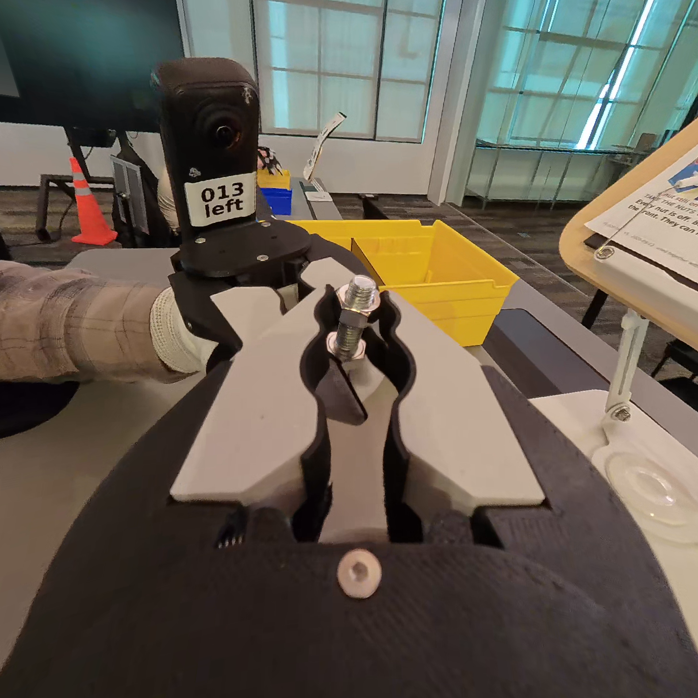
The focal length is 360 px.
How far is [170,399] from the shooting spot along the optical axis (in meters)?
0.363

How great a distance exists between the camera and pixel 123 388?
14.61 inches

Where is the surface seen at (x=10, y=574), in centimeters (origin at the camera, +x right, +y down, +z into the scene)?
(-21.0, 14.0, 23.6)

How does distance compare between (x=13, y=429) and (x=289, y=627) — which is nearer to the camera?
(x=289, y=627)

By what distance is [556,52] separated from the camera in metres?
4.330

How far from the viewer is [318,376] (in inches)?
4.27

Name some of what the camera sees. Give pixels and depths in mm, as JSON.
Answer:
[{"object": "silver bolt", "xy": [348, 328], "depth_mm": 133}, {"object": "grey table", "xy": [24, 524], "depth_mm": 260}, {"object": "yellow bin", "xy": [439, 271], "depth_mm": 555}]

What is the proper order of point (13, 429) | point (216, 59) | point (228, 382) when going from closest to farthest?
point (228, 382), point (216, 59), point (13, 429)

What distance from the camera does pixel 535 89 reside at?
4550 mm

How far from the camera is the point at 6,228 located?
339.3 cm

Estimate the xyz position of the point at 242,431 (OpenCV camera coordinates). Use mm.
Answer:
(-22, 17, 77)

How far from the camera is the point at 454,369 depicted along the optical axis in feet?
0.304

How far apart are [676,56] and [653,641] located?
291.12 inches

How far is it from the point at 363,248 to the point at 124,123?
357.4cm

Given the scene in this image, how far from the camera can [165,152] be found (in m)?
0.174

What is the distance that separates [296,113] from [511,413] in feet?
17.703

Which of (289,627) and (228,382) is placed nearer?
(289,627)

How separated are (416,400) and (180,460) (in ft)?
0.167
